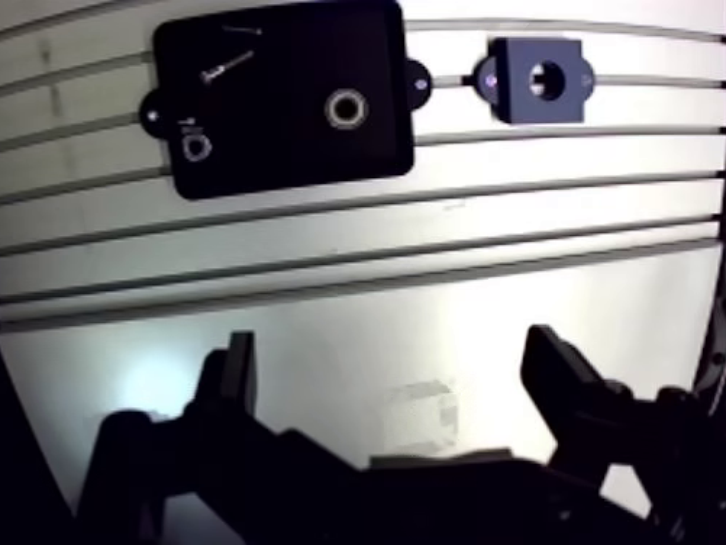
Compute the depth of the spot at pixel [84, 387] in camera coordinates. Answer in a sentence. The range from the camera to the spot at pixel [84, 387] is 49.9 cm.
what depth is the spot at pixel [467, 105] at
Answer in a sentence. Measured from the camera, the spot at pixel [467, 105] is 46.4 cm away.
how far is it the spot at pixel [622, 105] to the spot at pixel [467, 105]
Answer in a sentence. Between the spot at pixel [622, 105] and the spot at pixel [467, 105], the distance is 16.5 cm.
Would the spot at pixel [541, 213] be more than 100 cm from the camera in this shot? no
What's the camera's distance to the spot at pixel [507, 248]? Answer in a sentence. The z-distance from the camera to the spot at pixel [507, 248] is 52.3 cm.
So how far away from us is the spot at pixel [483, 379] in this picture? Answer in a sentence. Looking through the camera, the spot at pixel [483, 379] is about 56.7 cm away.
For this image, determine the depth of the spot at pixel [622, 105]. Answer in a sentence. The spot at pixel [622, 105] appears at a camera distance of 48.2 cm.
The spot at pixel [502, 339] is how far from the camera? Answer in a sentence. The spot at pixel [502, 339] has a depth from the camera of 55.2 cm.
